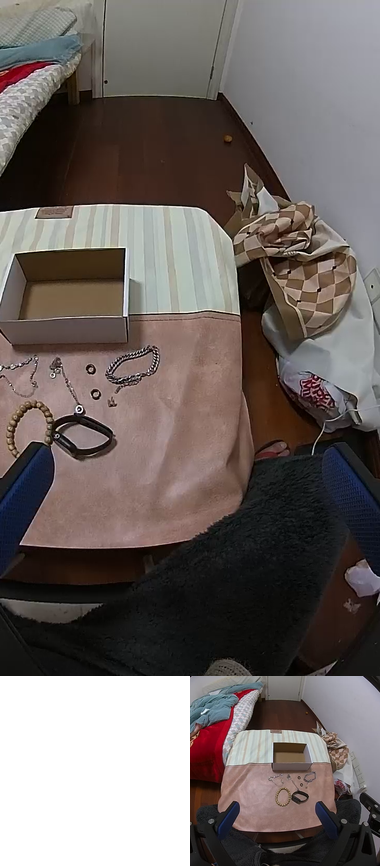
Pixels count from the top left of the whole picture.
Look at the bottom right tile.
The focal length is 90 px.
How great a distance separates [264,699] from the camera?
5.897 ft

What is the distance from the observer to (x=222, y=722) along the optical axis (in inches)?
20.65

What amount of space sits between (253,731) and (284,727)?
34.22 inches

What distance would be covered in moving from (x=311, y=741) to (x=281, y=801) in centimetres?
41.9

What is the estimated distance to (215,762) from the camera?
1.458ft

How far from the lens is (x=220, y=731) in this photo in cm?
46.3

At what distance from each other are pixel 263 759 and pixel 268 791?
0.556 feet

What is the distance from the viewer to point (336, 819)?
0.071 meters

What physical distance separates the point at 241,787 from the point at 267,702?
7.338ft

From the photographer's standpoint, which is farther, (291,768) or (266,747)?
(266,747)

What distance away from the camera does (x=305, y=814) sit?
0.364 meters

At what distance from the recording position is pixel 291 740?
1.798 ft

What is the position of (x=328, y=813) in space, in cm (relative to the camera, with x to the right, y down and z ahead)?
(4.8, 4.5, 8.3)

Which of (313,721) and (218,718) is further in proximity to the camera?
(313,721)

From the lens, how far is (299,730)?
4.311 feet

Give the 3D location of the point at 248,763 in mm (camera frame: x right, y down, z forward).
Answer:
(-186, -38, 437)

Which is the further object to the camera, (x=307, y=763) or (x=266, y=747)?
(x=266, y=747)

